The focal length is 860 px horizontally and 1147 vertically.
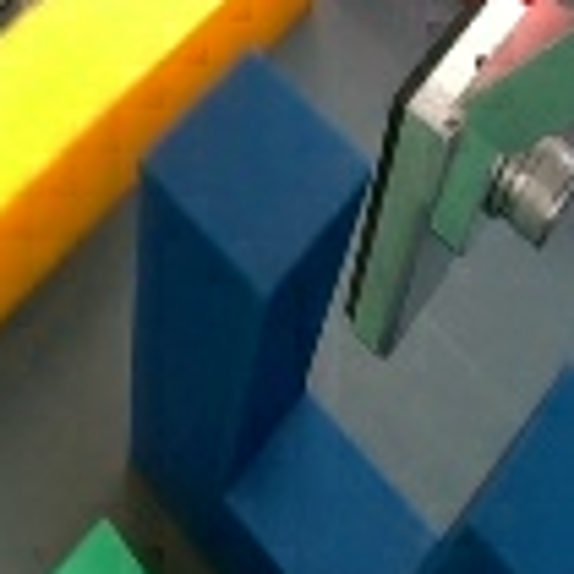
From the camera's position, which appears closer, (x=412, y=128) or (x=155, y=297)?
(x=412, y=128)

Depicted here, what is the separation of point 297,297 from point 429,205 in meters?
0.041

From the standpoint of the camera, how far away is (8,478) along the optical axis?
0.222m

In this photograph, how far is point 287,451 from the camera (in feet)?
0.668

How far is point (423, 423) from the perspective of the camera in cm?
25.3

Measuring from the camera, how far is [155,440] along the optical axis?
20.8 cm

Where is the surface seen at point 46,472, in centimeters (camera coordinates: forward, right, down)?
(22.5, -6.5, 3.8)

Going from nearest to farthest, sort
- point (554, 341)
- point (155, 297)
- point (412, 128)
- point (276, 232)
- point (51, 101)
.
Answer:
point (412, 128) → point (276, 232) → point (155, 297) → point (51, 101) → point (554, 341)

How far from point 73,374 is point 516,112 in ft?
0.525

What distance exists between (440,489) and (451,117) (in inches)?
5.68

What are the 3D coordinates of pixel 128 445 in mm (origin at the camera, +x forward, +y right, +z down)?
(232, -44, 33)

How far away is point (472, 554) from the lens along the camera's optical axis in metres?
0.136

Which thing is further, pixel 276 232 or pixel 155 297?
pixel 155 297

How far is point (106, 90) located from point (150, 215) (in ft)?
0.287

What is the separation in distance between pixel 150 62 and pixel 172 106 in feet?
0.075

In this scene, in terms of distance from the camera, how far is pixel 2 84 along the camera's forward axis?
229mm

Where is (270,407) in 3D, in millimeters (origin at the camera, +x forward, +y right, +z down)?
(188, -4, 20)

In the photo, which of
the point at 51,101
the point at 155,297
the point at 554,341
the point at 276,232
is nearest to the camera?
the point at 276,232

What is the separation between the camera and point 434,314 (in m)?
0.268

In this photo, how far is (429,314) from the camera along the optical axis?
10.55 inches

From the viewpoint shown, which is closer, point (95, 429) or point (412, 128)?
point (412, 128)

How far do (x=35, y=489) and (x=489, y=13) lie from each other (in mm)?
155

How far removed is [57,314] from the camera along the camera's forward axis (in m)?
0.245
